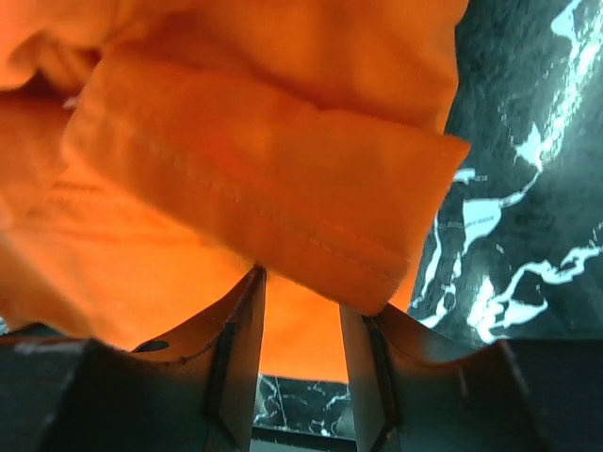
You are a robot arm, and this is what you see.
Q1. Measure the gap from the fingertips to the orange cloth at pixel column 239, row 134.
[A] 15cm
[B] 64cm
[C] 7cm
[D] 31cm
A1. C

